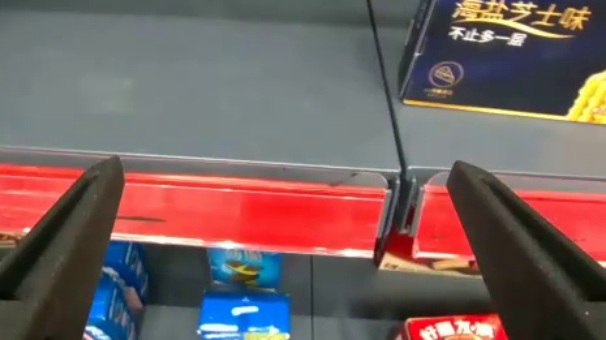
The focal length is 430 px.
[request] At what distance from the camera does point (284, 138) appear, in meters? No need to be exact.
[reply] Approx. 0.23 m
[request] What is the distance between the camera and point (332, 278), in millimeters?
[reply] Approx. 595 mm
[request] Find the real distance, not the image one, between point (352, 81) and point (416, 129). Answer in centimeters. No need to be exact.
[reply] Approx. 5 cm
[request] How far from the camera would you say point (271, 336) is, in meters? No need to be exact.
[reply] Approx. 0.45 m
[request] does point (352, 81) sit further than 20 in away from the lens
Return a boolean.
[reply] False
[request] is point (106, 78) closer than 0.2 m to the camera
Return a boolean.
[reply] False
